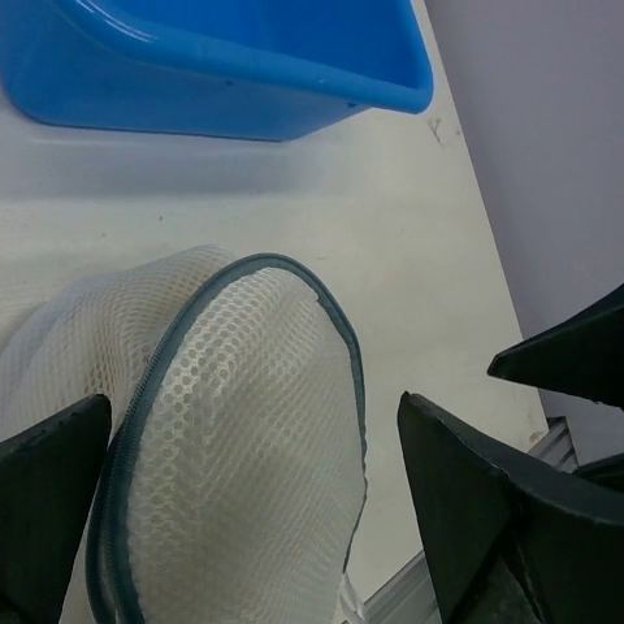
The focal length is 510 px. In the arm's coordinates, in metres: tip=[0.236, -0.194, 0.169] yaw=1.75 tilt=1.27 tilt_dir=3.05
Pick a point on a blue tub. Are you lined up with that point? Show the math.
Blue tub: pixel (276, 70)
Going straight down, the gripper lands at: (240, 403)
Offset right in the image: about 0.038 m
Offset up in the image: about 0.175 m
Image right, in the arm's axes = (cos(yaw), sin(yaw)) = (cos(1.75), sin(1.75)) = (-0.178, 0.984)
Image up, in the arm's axes = (-sin(yaw), cos(yaw)) = (-0.984, -0.178)
Move = offset right * image right + offset up * image up = 0.038 * (-0.178, 0.984) + 0.175 * (-0.984, -0.178) = (-0.179, 0.006) m
Goal = tip + move = (0.236, -0.194) + (-0.179, 0.006) = (0.057, -0.188) m
Length of the move = sqrt((-0.179)^2 + 0.006^2) = 0.179 m
Lined up (within 0.02 m)? 0.179 >= 0.02, so no
